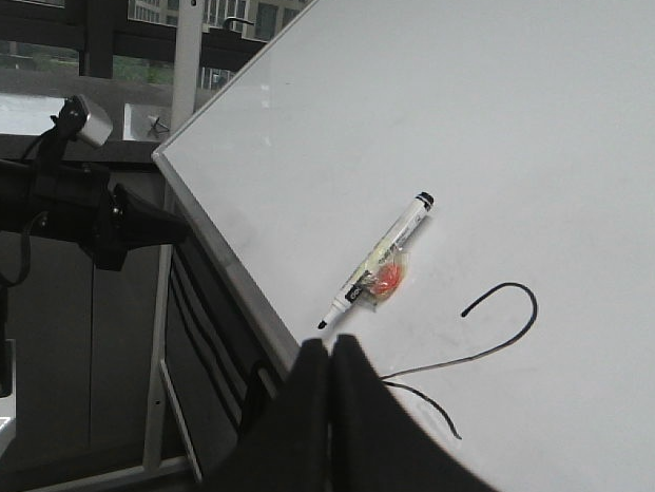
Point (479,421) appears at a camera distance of 313 mm.
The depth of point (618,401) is 278 mm.
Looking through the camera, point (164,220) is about 462 mm away.
